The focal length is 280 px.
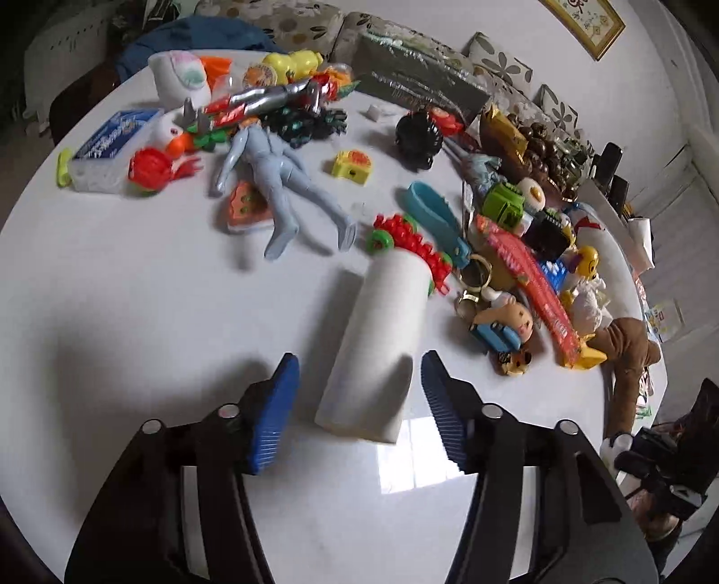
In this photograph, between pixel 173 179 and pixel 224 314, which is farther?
pixel 173 179

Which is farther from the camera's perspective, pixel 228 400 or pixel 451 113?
pixel 451 113

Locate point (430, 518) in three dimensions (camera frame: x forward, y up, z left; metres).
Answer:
(0.119, -0.134, -0.041)

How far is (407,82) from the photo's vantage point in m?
0.33

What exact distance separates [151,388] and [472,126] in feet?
1.77

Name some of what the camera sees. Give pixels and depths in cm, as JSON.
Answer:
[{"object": "white roll", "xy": [382, 341], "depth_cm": 12.6}, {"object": "table", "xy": [134, 315], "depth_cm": 11.3}]

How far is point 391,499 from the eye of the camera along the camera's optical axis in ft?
0.39

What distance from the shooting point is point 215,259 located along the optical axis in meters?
0.15

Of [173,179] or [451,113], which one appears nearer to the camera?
[173,179]

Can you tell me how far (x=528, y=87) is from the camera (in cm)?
122.2

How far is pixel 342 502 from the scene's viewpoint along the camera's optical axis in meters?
0.11

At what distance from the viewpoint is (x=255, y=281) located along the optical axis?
0.15 metres

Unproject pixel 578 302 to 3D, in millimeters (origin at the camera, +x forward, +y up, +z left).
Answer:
(228, -12, -231)

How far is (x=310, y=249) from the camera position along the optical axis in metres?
0.18

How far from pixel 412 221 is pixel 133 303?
0.694 feet

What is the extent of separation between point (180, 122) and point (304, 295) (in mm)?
179

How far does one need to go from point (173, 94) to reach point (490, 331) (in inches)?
11.97

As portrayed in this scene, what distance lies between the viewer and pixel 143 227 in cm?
13.5
